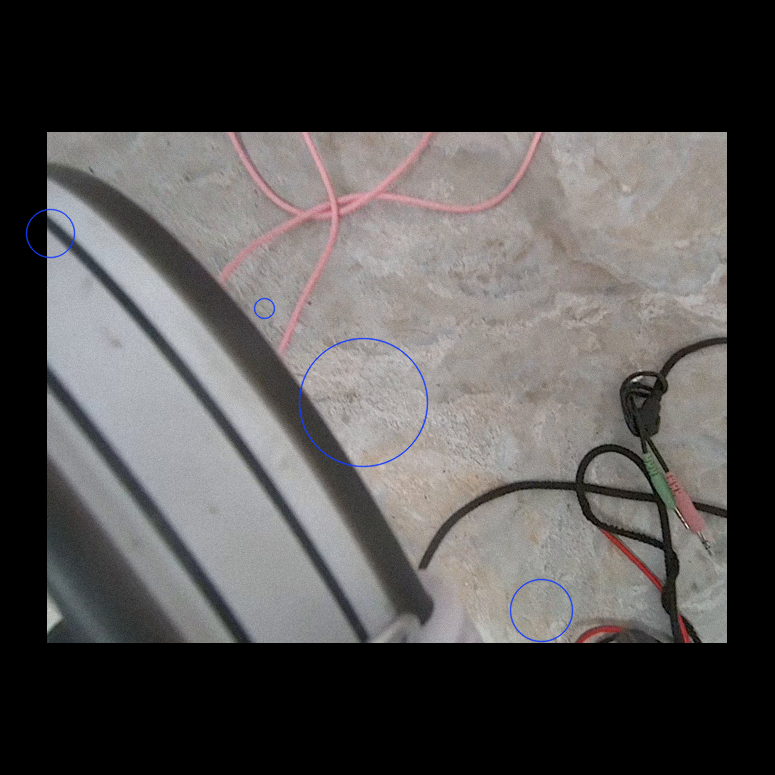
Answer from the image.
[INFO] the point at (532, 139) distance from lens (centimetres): 36.6
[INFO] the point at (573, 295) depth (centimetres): 34.8
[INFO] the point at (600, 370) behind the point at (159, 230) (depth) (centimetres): 26.9
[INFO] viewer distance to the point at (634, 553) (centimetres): 32.2
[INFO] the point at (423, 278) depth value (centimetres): 35.0
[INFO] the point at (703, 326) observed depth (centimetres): 34.5
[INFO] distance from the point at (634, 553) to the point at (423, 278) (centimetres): 20.8
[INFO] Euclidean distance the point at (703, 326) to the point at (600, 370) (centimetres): 8.2
